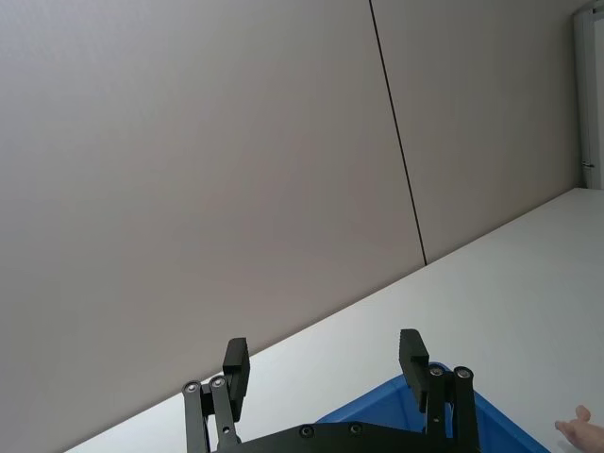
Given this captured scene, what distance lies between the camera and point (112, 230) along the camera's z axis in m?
0.47

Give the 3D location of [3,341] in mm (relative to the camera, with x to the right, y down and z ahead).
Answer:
(-361, 144, 443)

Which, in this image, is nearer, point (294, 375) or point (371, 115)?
point (294, 375)

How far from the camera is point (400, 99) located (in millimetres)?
610

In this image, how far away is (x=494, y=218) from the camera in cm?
74.0

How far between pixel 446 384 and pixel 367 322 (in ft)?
1.41

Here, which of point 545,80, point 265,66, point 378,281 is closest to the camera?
point 265,66

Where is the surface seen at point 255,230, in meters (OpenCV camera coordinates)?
(-0.071, 0.014, 0.548)

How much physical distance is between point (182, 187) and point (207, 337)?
0.727 ft

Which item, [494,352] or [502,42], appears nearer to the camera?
[494,352]

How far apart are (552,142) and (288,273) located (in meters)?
0.62

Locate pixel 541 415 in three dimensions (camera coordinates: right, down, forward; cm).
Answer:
(23.3, 19.1, 36.1)

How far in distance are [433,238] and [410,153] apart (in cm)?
16.7

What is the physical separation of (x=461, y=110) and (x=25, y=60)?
644mm

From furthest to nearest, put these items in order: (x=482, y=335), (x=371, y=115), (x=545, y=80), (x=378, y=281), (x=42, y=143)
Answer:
(x=545, y=80) > (x=378, y=281) > (x=371, y=115) > (x=482, y=335) > (x=42, y=143)

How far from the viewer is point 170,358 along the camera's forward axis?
52.7cm

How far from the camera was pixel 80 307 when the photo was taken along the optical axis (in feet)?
1.55

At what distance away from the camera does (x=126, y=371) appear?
50.6 cm

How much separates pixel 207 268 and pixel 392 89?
0.40 m

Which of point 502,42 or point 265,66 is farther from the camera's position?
point 502,42

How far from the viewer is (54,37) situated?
0.42 meters

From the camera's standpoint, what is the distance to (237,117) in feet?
1.68

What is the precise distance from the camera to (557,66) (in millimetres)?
736
